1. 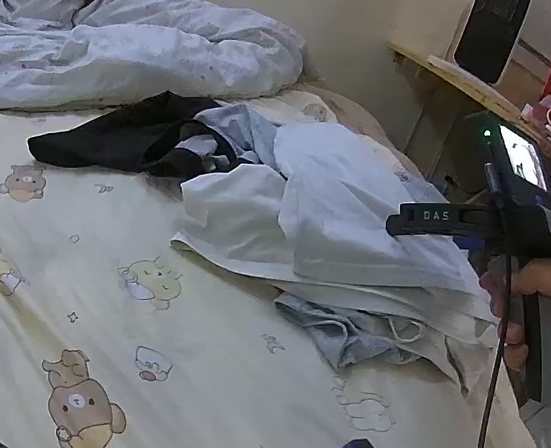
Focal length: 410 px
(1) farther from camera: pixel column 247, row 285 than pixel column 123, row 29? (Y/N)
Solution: N
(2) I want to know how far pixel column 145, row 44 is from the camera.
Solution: roughly 61.4 cm
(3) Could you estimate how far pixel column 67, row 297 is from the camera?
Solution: roughly 28.1 cm
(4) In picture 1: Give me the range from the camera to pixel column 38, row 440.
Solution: roughly 18.3 cm
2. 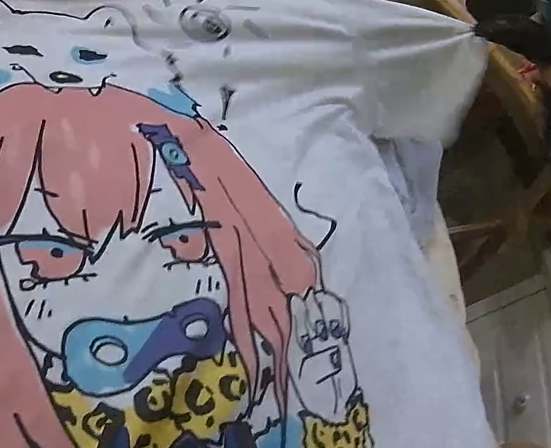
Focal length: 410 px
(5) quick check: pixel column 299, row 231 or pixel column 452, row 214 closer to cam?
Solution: pixel column 299, row 231
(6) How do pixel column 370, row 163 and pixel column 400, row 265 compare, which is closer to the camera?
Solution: pixel column 400, row 265
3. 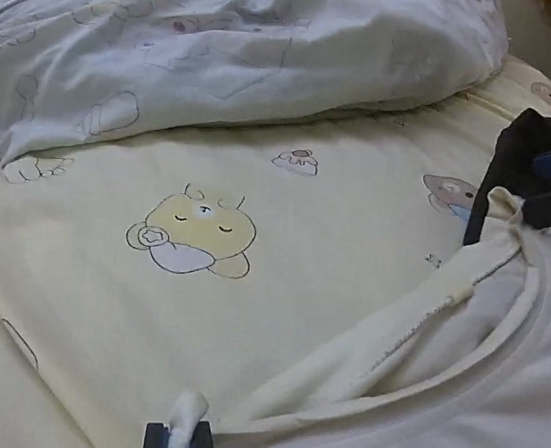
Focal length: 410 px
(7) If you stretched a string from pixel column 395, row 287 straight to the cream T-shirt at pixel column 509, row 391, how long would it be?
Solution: roughly 7.1 cm
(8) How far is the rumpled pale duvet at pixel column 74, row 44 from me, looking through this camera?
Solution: roughly 27.0 cm
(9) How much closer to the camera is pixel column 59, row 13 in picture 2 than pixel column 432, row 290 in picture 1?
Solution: 8.9 cm
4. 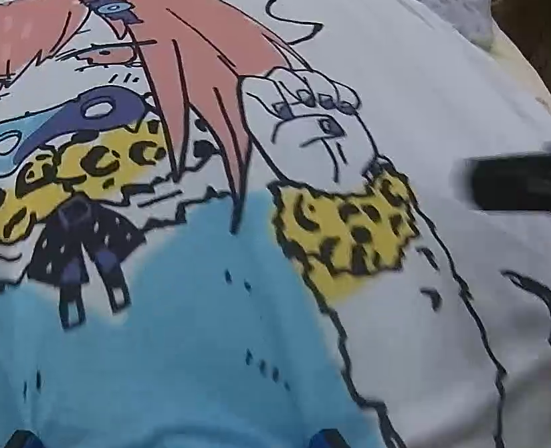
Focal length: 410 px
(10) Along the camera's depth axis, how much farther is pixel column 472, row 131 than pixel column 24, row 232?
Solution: roughly 8.8 cm
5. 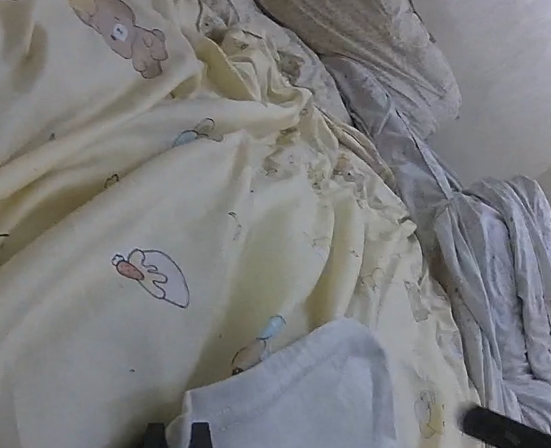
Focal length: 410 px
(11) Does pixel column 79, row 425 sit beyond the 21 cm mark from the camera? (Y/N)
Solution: N
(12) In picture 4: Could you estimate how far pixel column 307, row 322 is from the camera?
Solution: roughly 12.0 cm
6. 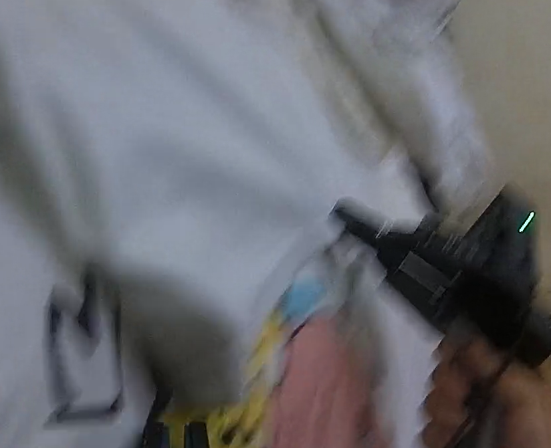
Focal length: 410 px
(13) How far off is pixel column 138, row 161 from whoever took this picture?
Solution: roughly 13.9 cm
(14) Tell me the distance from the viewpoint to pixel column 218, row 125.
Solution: roughly 20.0 cm
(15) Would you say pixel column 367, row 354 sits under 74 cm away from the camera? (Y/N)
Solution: Y
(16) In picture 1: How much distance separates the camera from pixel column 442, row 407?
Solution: roughly 30.6 cm
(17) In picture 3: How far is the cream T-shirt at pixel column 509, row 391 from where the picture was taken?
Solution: roughly 13.8 cm
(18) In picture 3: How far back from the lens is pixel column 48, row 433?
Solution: roughly 11.4 cm
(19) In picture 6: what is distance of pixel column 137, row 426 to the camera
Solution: roughly 10.1 cm
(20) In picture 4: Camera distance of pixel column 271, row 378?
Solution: roughly 10.7 cm
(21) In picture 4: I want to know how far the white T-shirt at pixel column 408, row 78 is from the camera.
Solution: roughly 21.8 cm
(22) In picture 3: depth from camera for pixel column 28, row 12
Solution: roughly 30.5 cm
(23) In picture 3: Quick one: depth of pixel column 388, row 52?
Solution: roughly 28.5 cm
